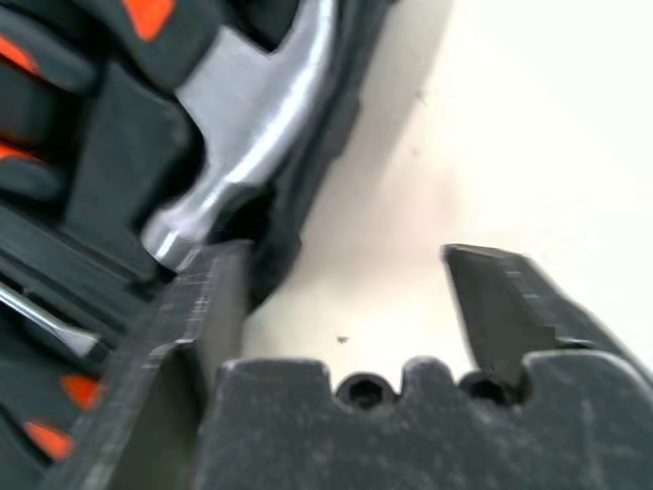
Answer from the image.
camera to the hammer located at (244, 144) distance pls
106 millimetres
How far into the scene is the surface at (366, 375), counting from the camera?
64 millimetres
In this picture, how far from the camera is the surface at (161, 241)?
113 millimetres
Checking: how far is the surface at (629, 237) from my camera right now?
109 millimetres
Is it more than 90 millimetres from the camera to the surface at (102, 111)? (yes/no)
yes
